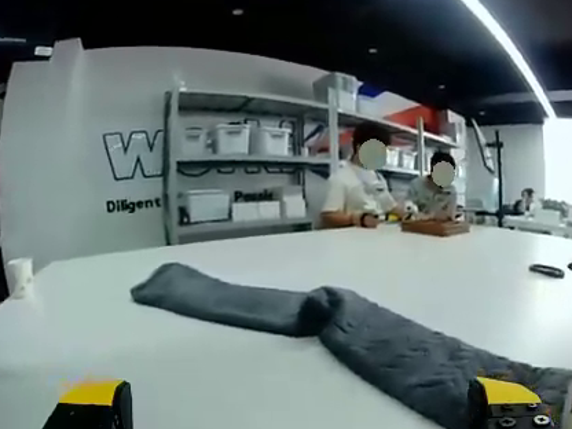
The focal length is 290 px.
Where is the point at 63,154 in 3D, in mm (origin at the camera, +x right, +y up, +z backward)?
(-2005, 627, -2050)

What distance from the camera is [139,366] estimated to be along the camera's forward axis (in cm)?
26.9

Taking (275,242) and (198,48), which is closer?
(275,242)

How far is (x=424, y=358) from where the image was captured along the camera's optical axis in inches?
9.51

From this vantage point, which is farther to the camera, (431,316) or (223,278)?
(223,278)

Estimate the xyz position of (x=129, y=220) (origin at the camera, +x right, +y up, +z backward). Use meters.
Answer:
(-1.455, -0.016, -2.451)

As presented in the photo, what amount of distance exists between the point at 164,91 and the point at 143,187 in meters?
0.976

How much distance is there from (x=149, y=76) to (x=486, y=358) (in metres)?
3.123

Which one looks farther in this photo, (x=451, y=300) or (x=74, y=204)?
(x=74, y=204)

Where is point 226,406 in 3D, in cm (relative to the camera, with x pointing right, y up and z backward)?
(-5.5, -16.7, -21.4)

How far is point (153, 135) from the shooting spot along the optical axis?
251.8 centimetres

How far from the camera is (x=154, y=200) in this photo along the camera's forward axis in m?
2.564

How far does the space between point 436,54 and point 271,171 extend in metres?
2.596

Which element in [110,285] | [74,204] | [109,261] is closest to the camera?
[110,285]

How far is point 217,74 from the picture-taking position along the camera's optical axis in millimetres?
2802

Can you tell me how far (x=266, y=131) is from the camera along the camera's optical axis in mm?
2412

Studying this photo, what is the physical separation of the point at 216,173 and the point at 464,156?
4256 millimetres

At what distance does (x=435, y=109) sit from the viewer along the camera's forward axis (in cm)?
475.0

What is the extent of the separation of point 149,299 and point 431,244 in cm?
95.9

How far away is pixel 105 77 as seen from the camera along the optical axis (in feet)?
7.223

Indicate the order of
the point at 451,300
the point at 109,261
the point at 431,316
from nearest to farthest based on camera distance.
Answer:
1. the point at 431,316
2. the point at 451,300
3. the point at 109,261

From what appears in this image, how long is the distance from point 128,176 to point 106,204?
0.325 meters

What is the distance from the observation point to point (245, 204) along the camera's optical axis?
8.426 feet
